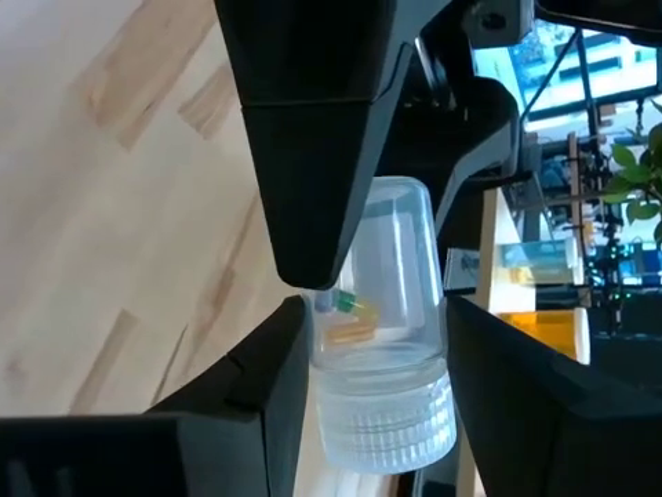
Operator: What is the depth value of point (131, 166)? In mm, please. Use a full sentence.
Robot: Point (131, 166) appears at a camera distance of 266 mm.
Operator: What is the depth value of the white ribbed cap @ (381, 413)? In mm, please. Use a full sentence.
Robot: The white ribbed cap @ (381, 413) appears at a camera distance of 98 mm.
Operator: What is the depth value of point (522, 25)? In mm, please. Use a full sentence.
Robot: Point (522, 25) appears at a camera distance of 137 mm.
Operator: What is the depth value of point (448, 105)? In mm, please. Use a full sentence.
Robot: Point (448, 105) appears at a camera distance of 156 mm.
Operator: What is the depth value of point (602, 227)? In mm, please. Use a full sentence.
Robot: Point (602, 227) appears at a camera distance of 3680 mm.
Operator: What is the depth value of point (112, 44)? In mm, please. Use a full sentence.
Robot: Point (112, 44) appears at a camera distance of 261 mm.
